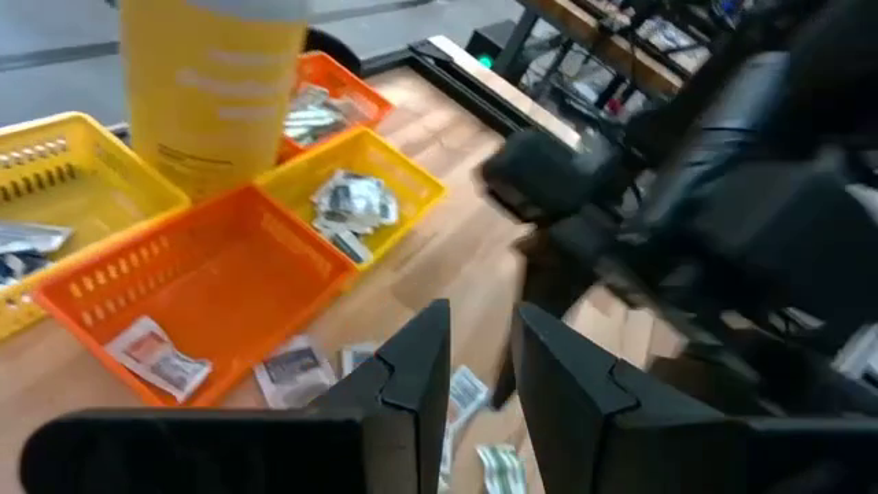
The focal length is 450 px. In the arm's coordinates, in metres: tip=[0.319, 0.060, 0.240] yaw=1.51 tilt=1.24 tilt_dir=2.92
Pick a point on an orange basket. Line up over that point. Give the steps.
Orange basket: at (229, 272)
Spot straight below the gripper: below the image
Offset right in the image: about -0.094 m
Offset up in the image: about 0.180 m
Image right, in the arm's axes = (cos(yaw), sin(yaw)) = (cos(1.51), sin(1.51)) = (0.061, 0.998)
Image up, in the arm's axes = (-sin(yaw), cos(yaw)) = (-0.998, 0.061)
Move = offset right * image right + offset up * image up = -0.094 * (0.061, 0.998) + 0.180 * (-0.998, 0.061) = (-0.185, -0.083) m
New position = tip + move = (0.319, 0.060) + (-0.185, -0.083) = (0.134, -0.023) m
Length of the move = sqrt((-0.185)^2 + (-0.083)^2) = 0.203 m
Lined up before the move (within 0.02 m)? 0.203 >= 0.02, so no
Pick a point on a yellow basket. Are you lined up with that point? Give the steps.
Yellow basket: at (77, 184)
Spot straight below the gripper: below the image
Offset right in the image: about -0.222 m
Offset up in the image: about 0.216 m
Image right, in the arm's axes = (cos(yaw), sin(yaw)) = (cos(1.51), sin(1.51)) = (0.061, 0.998)
Image up, in the arm's axes = (-sin(yaw), cos(yaw)) = (-0.998, 0.061)
Move = offset right * image right + offset up * image up = -0.222 * (0.061, 0.998) + 0.216 * (-0.998, 0.061) = (-0.229, -0.208) m
New position = tip + move = (0.319, 0.060) + (-0.229, -0.208) = (0.090, -0.148) m
Length of the move = sqrt((-0.229)^2 + (-0.208)^2) = 0.309 m
Lined up (within 0.02 m)? 0.309 >= 0.02, so no
